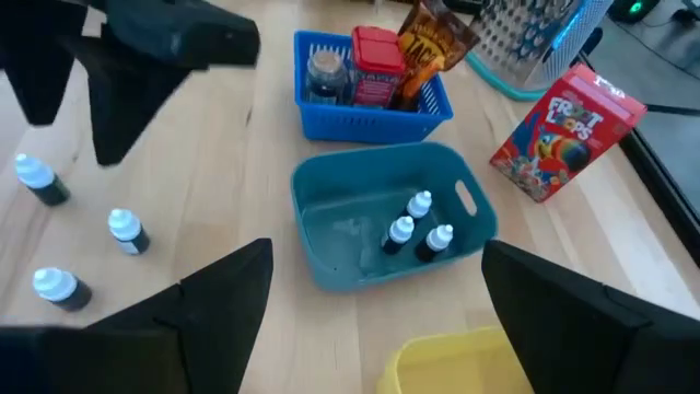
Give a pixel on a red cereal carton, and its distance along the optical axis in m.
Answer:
(568,131), 0.324 m

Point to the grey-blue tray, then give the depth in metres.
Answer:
[372, 234], 0.318 metres

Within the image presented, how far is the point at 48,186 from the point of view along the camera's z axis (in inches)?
10.25

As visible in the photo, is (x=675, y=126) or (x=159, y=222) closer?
(x=159, y=222)

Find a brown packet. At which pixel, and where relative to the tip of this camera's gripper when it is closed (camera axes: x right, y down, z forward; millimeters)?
[429, 45], offset (69, -165, 239)

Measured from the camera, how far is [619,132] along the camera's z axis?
296mm

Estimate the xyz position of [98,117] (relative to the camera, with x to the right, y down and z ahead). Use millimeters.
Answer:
(-123, -38, 174)

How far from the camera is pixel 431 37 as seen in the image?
1.130 ft

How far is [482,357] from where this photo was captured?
0.279m

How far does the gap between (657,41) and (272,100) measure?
11.793 feet

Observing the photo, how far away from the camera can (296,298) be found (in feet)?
0.906

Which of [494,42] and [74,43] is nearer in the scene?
[74,43]

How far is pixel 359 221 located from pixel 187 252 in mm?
145

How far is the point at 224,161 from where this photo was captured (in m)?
0.332

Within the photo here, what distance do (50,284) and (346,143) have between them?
262 mm

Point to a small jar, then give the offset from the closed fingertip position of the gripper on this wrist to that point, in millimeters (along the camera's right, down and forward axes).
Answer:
(325, 74), offset (-32, -134, 234)

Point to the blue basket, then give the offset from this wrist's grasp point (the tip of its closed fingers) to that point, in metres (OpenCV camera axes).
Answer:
(372,114), offset (0.012, -0.092, 0.218)

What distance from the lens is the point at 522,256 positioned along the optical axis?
0.090m

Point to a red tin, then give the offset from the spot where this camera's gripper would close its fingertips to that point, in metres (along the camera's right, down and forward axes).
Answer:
(380, 61), offset (0.018, -0.138, 0.210)

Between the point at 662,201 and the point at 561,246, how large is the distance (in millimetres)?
173

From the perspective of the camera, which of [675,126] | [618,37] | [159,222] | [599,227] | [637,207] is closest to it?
[159,222]

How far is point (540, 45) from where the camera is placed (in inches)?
17.13

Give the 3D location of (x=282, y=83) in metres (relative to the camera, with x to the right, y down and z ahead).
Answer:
(-0.074, -0.127, 0.406)
